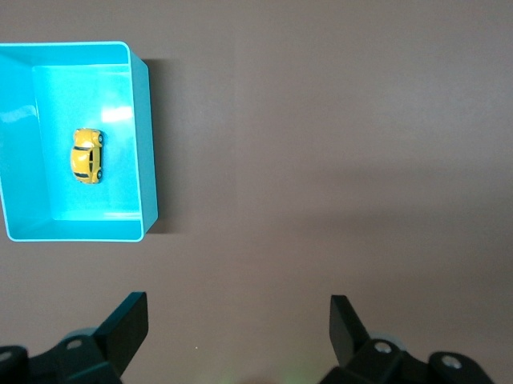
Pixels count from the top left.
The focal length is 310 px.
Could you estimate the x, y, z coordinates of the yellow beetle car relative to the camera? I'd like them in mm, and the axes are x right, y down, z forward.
[-317, -79, 567]

